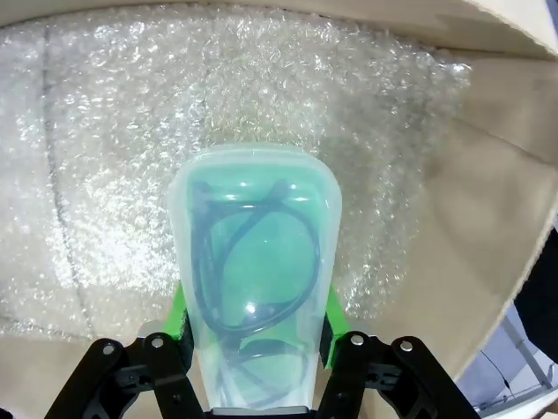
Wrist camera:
Tell me how far it is between the spot at pixel (8, 232) and the translucent case located at (251, 263). 7.9 inches
depth from camera for the translucent case located at (251, 263) 4.3 inches
Is the bubble wrap located at (110, 130) more distant from the camera than 10 inches? Return a boolean. false
